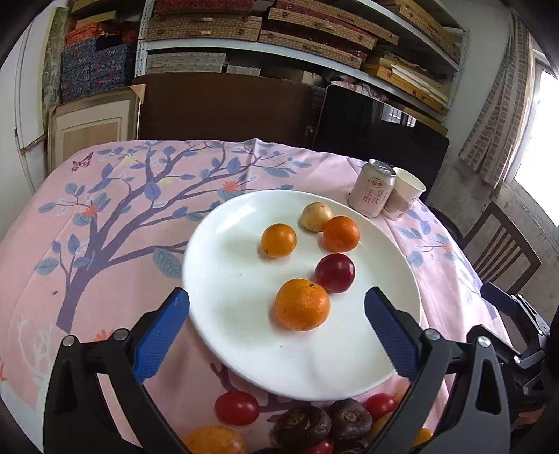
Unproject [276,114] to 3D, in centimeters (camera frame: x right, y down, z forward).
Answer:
(0.1, -55.8, 93.5)

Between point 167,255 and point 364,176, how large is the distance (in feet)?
1.022

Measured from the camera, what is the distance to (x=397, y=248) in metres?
0.254

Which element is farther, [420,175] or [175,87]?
[420,175]

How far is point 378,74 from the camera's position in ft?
2.628

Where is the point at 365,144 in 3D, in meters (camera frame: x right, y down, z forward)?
(0.473, -0.454, 1.001)

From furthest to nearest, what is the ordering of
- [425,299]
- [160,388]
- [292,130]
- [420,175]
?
[420,175] → [292,130] → [425,299] → [160,388]

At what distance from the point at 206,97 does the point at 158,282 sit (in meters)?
0.941

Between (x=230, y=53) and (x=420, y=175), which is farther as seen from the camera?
(x=420, y=175)

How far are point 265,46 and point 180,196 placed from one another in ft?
2.971

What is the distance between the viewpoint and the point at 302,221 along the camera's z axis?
281 millimetres

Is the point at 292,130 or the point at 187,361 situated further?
the point at 292,130

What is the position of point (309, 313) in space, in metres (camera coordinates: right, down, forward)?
(0.026, 0.065, 0.157)

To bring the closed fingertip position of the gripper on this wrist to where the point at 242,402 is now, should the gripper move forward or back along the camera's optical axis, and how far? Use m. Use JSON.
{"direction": "back", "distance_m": 0.019}

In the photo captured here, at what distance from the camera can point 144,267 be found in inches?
7.67

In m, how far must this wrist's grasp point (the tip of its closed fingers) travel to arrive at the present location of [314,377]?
0.092

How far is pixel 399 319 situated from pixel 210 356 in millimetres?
148

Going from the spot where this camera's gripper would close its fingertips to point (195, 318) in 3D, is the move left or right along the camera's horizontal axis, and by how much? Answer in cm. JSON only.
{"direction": "left", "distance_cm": 5.9}

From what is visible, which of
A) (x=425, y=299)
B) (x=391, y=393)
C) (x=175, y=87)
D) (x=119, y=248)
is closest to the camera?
(x=391, y=393)

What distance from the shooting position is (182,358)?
0.466 ft

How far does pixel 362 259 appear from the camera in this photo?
266 mm

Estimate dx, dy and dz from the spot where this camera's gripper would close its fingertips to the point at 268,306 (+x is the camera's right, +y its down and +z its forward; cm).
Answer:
(-0.7, 3.7, 6.3)

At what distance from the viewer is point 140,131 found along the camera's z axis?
0.813m

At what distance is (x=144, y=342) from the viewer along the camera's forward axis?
2.40 inches

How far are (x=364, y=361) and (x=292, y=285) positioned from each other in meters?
0.105

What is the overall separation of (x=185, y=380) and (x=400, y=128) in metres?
1.319

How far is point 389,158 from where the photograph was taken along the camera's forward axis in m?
1.065
